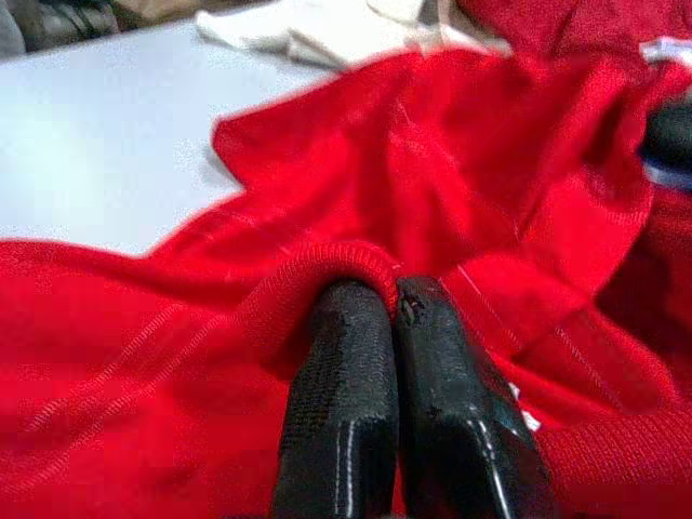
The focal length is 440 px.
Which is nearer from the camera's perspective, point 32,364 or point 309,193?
point 32,364

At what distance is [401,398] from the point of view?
0.064 m

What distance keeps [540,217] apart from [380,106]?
11.0 cm

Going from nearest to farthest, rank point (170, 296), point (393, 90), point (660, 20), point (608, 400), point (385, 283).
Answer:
1. point (385, 283)
2. point (608, 400)
3. point (170, 296)
4. point (393, 90)
5. point (660, 20)

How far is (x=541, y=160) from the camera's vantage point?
0.160m

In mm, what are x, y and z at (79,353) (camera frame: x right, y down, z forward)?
(-88, 30, 143)

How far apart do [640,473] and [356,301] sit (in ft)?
0.182

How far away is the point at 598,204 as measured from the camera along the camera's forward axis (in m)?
0.145

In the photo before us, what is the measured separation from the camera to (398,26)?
400 millimetres

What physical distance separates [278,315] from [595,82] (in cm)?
14.3

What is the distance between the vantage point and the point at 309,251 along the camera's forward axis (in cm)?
8.3

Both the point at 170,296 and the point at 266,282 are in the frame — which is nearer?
the point at 266,282

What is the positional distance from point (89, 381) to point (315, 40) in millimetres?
339

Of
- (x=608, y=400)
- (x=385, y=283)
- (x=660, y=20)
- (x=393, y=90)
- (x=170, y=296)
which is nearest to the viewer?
(x=385, y=283)

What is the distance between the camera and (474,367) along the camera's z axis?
6.2 cm

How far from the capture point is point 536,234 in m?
0.146

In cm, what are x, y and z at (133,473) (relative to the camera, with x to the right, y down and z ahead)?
(-6.0, 5.9, 12.1)

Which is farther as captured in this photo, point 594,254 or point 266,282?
point 594,254

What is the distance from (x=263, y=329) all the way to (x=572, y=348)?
0.293ft

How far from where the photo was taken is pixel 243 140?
254 millimetres

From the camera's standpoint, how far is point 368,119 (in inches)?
8.89

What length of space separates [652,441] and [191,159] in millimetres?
282

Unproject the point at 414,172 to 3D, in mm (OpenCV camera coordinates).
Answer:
(29, -39, 196)
